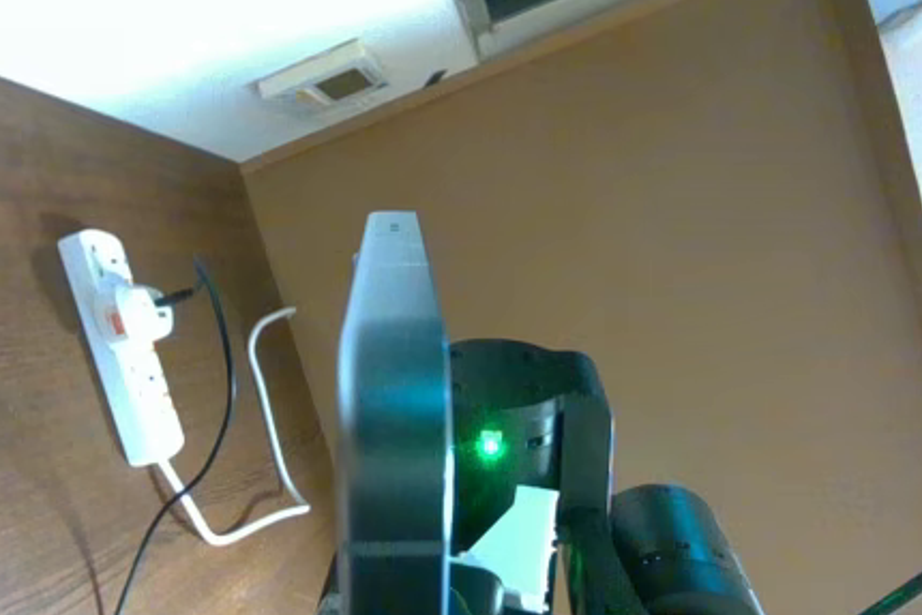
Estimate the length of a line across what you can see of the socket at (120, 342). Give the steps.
Actual size: about 20.3 cm
Opposite edges: (84, 230), (158, 458)
Apparent size = sqrt((158 - 84)^2 + (458 - 230)^2) = 240 px
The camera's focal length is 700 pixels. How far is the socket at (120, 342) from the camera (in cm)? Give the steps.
Distance from the camera = focal length * actual size / apparent size = 700 * 20.3 / 240 = 59.2 cm
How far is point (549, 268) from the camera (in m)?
0.917
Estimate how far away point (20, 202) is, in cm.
55.5
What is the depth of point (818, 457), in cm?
85.8
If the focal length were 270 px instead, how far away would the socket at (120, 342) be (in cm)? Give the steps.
Distance from the camera = focal length * actual size / apparent size = 270 * 20.3 / 240 = 22.8 cm
